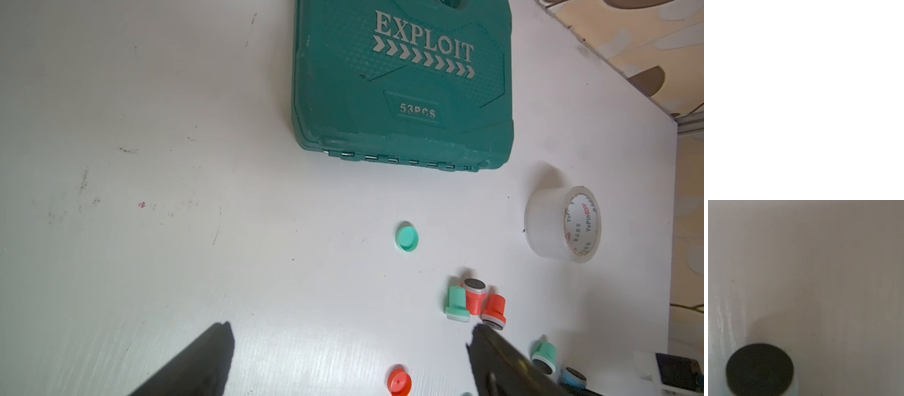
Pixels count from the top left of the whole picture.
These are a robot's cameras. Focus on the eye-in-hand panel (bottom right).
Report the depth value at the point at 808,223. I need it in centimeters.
approximately 8.4 centimetres
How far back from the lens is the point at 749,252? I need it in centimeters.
approximately 8.2 centimetres
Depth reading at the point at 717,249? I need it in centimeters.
approximately 7.8 centimetres
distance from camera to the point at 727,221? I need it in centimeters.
approximately 7.6 centimetres
